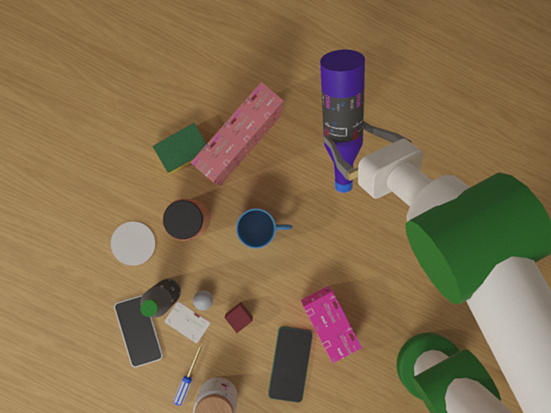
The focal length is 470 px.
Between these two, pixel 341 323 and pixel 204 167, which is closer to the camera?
pixel 204 167

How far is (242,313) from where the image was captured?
3.281 ft

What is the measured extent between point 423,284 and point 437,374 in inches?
8.75

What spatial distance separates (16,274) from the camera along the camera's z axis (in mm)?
1028

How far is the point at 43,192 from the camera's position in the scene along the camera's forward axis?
103.1 cm

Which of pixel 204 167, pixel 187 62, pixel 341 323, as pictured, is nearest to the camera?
pixel 204 167

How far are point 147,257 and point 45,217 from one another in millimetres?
238

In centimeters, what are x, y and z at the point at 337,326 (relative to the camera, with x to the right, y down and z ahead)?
(12.9, 24.8, 97.9)

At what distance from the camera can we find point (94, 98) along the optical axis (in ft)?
3.398

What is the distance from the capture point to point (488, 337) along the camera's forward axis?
51.4 cm

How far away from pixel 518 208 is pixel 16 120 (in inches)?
39.10

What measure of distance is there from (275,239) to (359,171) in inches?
17.42

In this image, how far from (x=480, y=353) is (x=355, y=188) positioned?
0.461 metres

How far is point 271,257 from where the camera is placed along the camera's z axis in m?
1.046

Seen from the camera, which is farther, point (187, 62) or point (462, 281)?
point (187, 62)

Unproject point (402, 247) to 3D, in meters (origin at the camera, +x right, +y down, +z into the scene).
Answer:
(0.283, 0.091, 1.055)

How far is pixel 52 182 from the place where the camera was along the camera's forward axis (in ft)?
3.385

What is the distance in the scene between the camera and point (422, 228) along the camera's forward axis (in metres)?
0.513

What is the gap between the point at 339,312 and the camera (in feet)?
3.213

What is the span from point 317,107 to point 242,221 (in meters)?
0.302

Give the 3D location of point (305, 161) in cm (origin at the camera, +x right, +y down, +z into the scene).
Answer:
(6.6, -10.0, 105.0)

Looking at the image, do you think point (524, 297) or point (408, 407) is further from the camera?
point (408, 407)

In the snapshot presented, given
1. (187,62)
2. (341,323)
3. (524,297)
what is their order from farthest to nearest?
1. (187,62)
2. (341,323)
3. (524,297)
